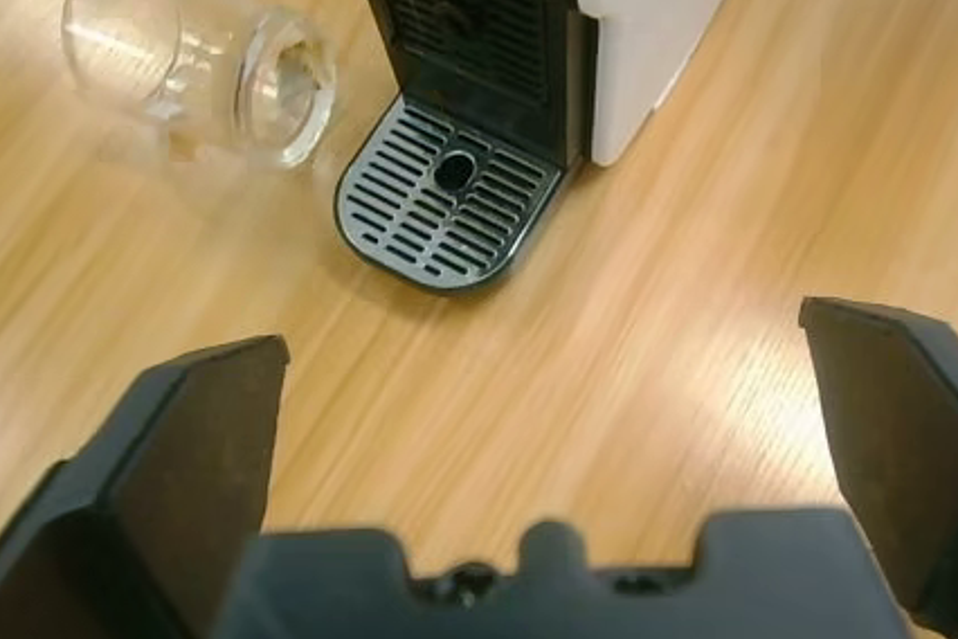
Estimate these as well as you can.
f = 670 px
How wide do my fingers need to spread to hold the drip tray at pixel <441, 201>?
A) 1.5 inches
B) 3.2 inches
C) 2.2 inches
D) 1.0 inches
B) 3.2 inches
